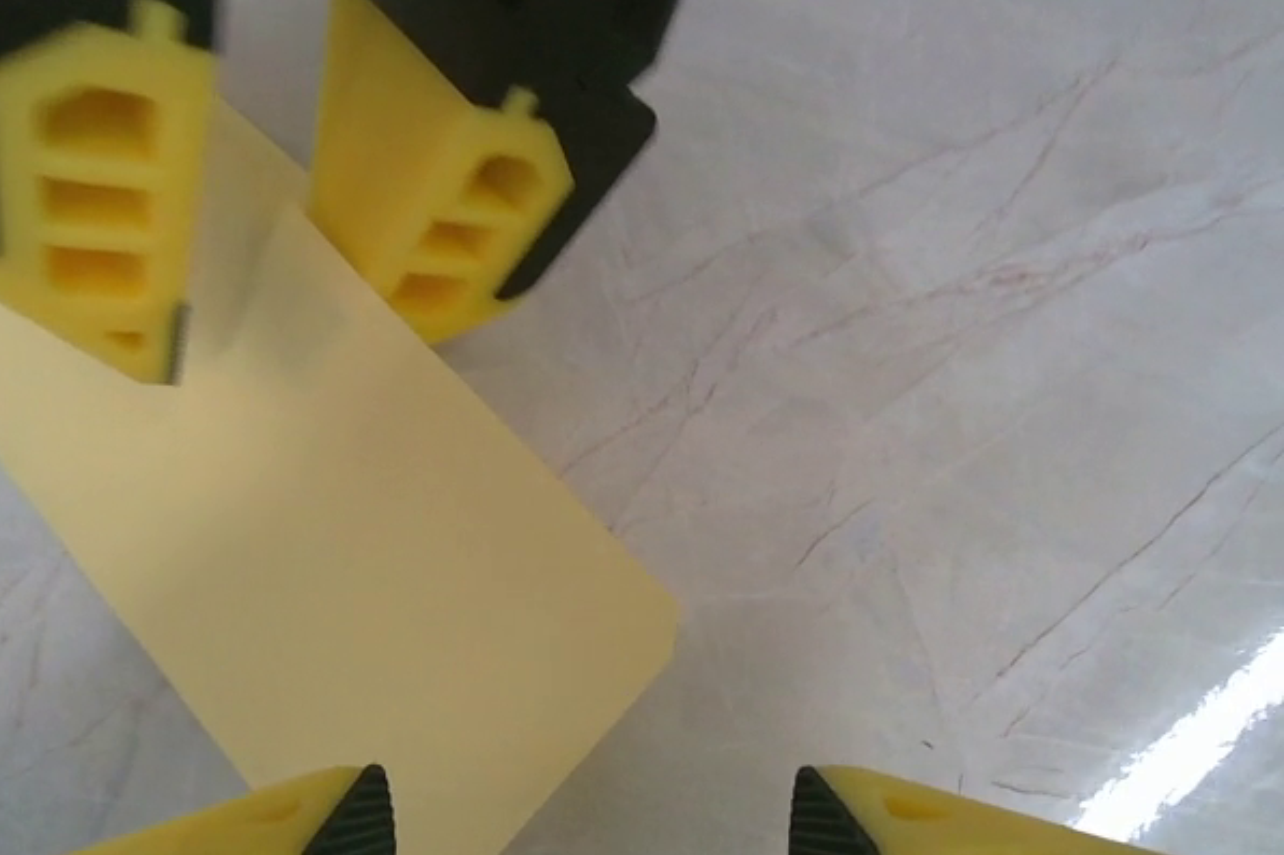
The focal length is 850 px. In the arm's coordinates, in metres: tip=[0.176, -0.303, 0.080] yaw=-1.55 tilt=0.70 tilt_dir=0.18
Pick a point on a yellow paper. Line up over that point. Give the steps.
Yellow paper: pixel (425, 541)
Going straight down, the gripper lands at: (635, 765)
Offset right in the image ≈ -0.026 m
Offset up in the image ≈ 0.035 m
Image right, in the arm's axes = (cos(yaw), sin(yaw)) = (cos(-1.55), sin(-1.55)) = (0.021, -1.000)
Image up, in the arm's axes = (-sin(yaw), cos(yaw)) = (1.000, 0.021)
Move = offset right · image right + offset up · image up = -0.026 · (0.021, -1.000) + 0.035 · (1.000, 0.021) = (0.034, 0.027) m
Goal = tip + move = (0.176, -0.303) + (0.034, 0.027) = (0.210, -0.276) m
Distance to move = √(0.034² + 0.027²) = 0.043 m
Lined up to begin with (within 0.02 m)? 0.043 ≥ 0.02, so no
